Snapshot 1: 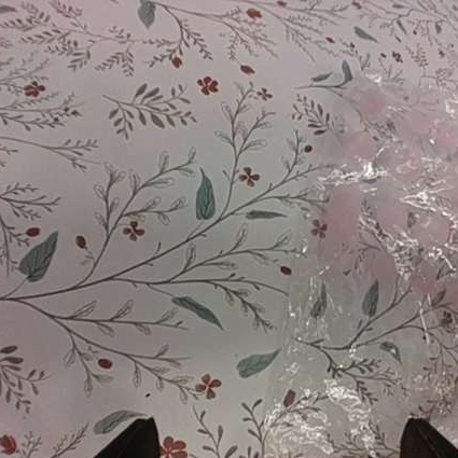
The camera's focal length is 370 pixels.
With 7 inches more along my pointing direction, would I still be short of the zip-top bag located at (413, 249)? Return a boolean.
true
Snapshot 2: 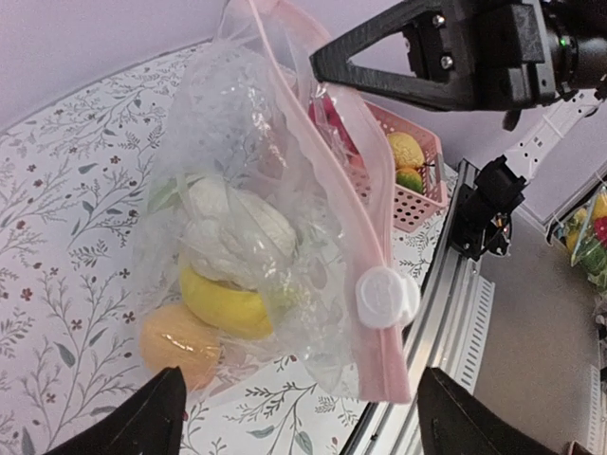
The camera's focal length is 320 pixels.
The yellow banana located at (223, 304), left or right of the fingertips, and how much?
left 2.4 inches
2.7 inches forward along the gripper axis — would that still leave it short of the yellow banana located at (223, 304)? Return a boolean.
true
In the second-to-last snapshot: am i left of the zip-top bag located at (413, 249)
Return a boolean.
true
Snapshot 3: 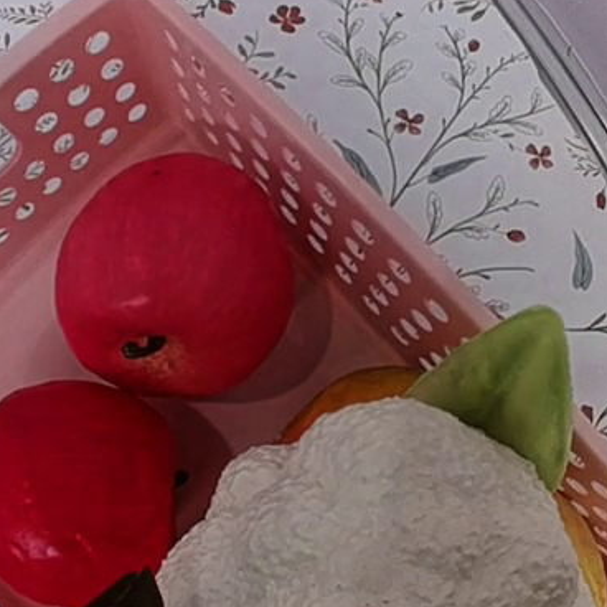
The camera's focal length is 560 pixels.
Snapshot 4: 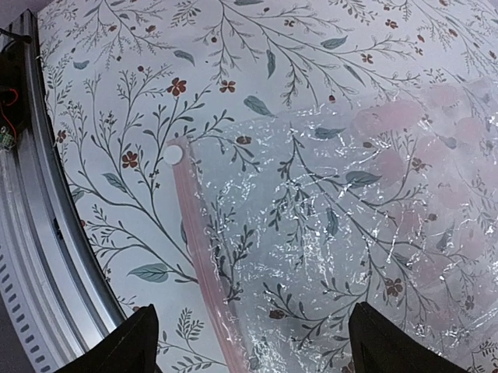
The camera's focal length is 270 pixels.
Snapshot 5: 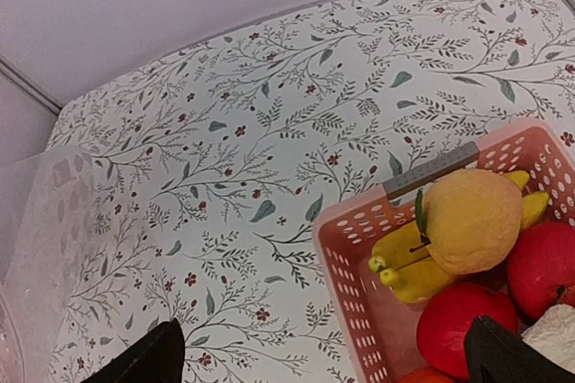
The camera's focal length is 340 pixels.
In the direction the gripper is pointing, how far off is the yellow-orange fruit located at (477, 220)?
4.0 inches
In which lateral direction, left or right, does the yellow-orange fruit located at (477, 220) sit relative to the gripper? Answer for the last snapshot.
right
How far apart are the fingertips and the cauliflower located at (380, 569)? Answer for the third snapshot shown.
0.3 inches
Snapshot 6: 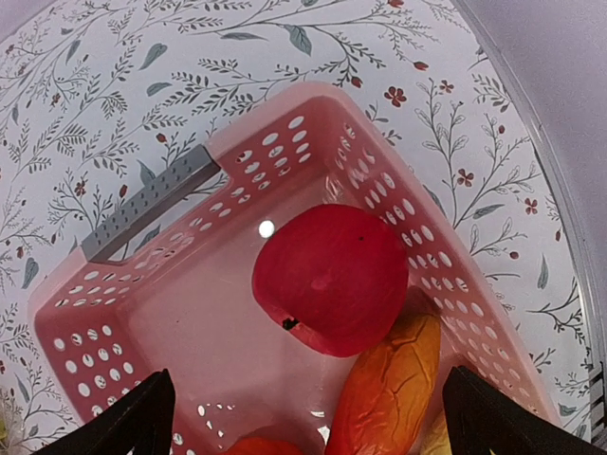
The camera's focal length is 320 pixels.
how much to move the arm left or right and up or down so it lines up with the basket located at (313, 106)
right 0.1 inches, up 3.0 inches
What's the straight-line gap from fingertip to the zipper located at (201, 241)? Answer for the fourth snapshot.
4.0 inches
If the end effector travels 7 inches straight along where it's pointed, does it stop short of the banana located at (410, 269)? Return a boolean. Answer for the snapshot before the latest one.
false
